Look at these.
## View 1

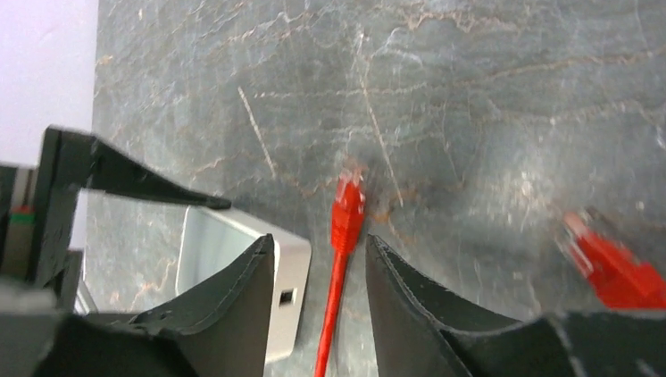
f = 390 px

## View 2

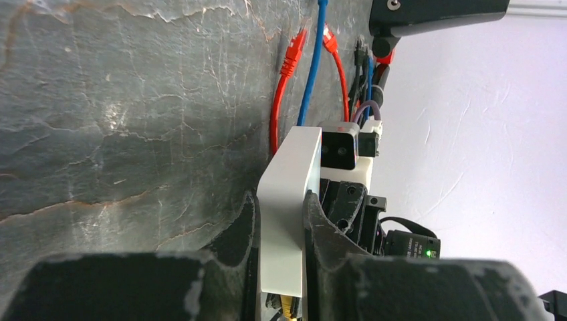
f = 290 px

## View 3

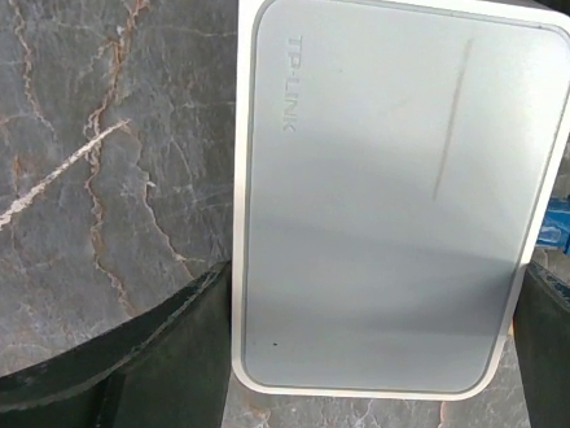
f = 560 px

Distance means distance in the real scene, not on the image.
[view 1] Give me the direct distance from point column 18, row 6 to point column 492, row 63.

Approximately 573 mm.

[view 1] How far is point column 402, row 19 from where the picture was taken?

Approximately 163 mm.

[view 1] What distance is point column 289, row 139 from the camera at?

Approximately 216 mm.

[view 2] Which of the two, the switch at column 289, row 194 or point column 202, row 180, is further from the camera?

Point column 202, row 180.

